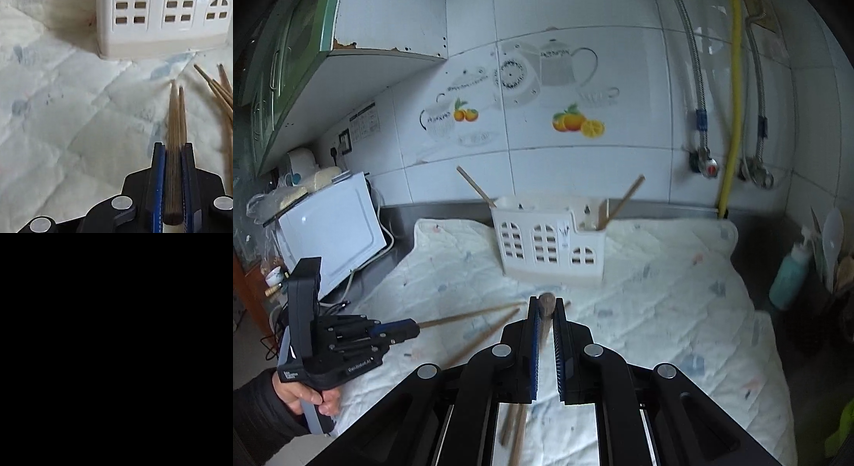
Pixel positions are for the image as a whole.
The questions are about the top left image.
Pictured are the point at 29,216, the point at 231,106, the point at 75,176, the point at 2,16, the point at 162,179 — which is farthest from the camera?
the point at 2,16

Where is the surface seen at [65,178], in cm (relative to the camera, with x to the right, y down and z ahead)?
(-4.3, 5.0, 20.9)

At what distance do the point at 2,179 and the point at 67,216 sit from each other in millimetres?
67

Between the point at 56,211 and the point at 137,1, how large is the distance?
9.30 inches

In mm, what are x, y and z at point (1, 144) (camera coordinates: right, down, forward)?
(-111, 28, 235)

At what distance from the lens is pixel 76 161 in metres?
0.221

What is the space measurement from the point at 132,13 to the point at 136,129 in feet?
0.466

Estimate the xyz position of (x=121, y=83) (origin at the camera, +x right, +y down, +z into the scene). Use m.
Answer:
(0.005, -0.038, 0.299)

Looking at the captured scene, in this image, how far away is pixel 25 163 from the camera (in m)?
0.220

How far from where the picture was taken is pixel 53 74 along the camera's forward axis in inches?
12.29

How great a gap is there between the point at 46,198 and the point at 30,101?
11.9 centimetres

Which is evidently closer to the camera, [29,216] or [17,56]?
[29,216]

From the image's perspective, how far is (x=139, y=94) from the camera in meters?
0.282

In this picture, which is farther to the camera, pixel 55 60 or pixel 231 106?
pixel 55 60

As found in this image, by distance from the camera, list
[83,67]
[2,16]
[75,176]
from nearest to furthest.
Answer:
[75,176], [83,67], [2,16]

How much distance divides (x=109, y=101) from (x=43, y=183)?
0.367 feet

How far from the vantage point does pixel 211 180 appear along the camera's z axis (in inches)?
3.57

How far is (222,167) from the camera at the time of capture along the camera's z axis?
0.210 metres

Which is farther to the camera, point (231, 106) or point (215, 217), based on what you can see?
point (231, 106)

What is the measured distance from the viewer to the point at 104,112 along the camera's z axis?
264 mm

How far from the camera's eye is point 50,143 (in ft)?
0.773

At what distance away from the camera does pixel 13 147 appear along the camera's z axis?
232 mm

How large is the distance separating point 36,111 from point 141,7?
168mm
